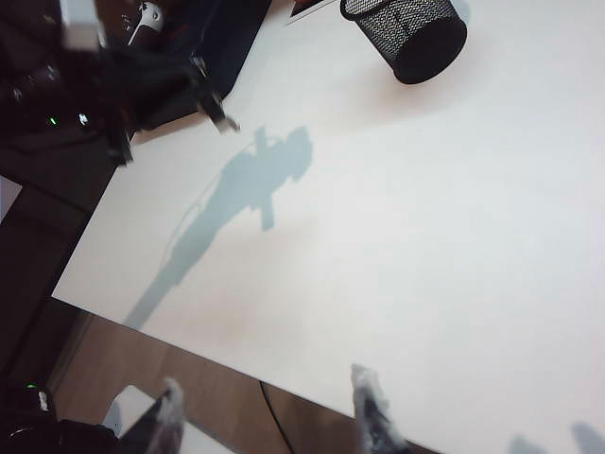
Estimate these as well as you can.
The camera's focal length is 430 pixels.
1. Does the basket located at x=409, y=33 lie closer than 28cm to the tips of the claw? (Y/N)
N
